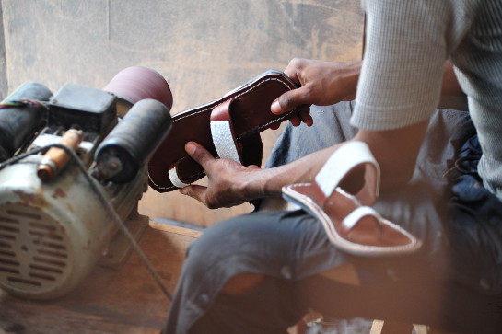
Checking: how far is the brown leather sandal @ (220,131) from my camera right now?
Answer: I'd estimate 1465 mm.
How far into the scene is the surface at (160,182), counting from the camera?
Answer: Approximately 1567 mm.
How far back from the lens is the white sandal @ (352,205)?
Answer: Around 1183 mm.
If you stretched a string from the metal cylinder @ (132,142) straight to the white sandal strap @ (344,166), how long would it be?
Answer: It comes to 288 mm.
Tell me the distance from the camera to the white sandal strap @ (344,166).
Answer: Somewhere near 1161 mm.
